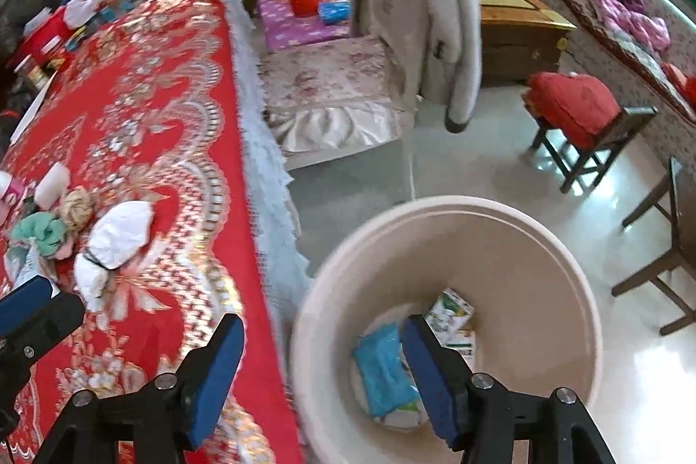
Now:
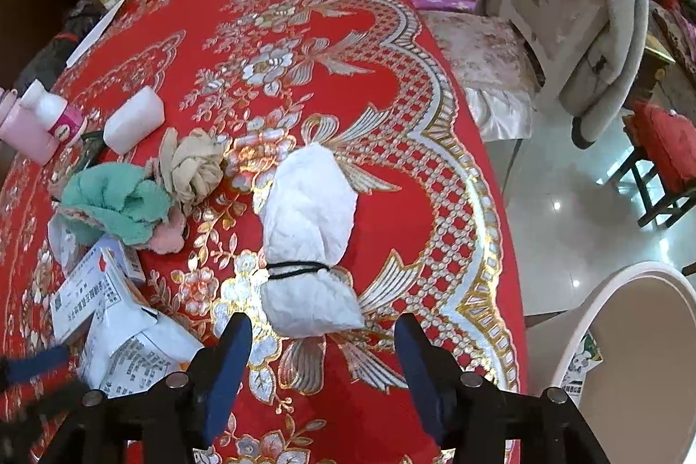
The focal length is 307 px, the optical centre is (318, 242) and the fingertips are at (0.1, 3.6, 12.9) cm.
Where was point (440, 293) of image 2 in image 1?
[178, 249]
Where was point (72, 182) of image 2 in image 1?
[16, 228]
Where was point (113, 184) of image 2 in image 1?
[37, 224]
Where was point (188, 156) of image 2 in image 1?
[67, 201]
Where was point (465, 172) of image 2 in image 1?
[204, 176]
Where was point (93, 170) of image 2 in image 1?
[27, 219]
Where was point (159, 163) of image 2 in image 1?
[60, 209]
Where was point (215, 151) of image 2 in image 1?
[81, 197]
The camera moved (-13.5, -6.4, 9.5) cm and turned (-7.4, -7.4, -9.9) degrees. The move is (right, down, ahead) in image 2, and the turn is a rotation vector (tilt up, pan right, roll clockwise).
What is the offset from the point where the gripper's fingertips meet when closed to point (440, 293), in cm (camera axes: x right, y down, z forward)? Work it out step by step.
Same point in image 1: (178, 249)
Lens distortion: too large to triangulate
Depth by eye ~ 13.7 cm
Right of the camera ~ 5.8 cm
Down from the camera ~ 2.4 cm
Offset = (right, down, depth) - fingertips = (5.8, 2.4, 13.7) - (0.1, 3.6, 12.9) = (5.7, -1.2, 0.8) cm
If I closed now, would that point be between the fingertips? no
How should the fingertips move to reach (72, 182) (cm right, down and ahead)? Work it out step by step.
Same point in image 1: (16, 228)
Lens distortion: too large to triangulate
Depth by eye ~ 17.1 cm
Right of the camera ~ -18.3 cm
Down from the camera ~ -4.5 cm
Offset = (right, down, depth) - fingertips = (-18.3, -4.5, 17.1) - (0.1, 3.6, 12.9) = (-18.4, -8.1, 4.2) cm
If I closed now, would that point be between the fingertips? no
